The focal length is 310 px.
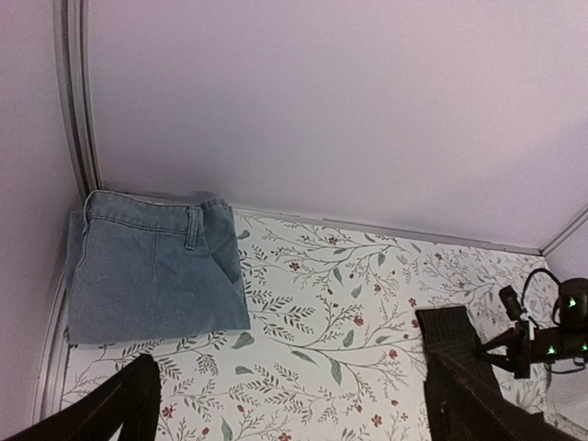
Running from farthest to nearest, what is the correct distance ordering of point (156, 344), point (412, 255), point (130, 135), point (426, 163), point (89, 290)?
1. point (412, 255)
2. point (426, 163)
3. point (130, 135)
4. point (156, 344)
5. point (89, 290)

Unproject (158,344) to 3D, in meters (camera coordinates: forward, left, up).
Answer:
(0.335, 0.161, -0.155)

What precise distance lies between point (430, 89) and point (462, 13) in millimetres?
118

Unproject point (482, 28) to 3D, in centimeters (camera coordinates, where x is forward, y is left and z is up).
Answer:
(30.6, -25.1, 24.7)

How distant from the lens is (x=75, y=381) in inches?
10.54

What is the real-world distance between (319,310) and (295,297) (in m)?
0.039

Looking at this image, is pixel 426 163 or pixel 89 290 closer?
pixel 89 290

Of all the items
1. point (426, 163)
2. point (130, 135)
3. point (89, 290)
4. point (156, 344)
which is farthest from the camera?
point (426, 163)

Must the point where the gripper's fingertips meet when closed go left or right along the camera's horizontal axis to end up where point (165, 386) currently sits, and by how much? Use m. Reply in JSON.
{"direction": "left", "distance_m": 0.145}

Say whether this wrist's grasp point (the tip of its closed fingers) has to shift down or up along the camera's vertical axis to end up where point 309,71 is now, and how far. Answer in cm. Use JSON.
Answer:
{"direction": "up", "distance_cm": 22.9}

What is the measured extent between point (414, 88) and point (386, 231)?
11.32 inches

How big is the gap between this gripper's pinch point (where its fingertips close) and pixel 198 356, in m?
0.297

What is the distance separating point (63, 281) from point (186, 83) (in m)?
0.319

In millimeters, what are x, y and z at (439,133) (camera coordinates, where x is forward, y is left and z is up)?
(439, -231, 129)

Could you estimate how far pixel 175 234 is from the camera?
1.310ft

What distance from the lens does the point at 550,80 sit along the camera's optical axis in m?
0.356

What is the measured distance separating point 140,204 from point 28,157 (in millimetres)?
166

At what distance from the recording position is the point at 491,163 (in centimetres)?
49.0

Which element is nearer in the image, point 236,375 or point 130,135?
point 236,375

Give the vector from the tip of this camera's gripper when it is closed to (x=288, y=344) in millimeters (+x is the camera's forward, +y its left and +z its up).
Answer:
(293, 5, -115)

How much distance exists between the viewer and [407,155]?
1.539 ft

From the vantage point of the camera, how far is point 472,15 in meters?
0.294

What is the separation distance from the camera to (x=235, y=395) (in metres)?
0.324

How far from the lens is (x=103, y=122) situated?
368 mm

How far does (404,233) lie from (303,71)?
38.2 cm

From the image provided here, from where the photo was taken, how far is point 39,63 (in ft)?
0.751

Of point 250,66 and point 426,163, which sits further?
point 426,163
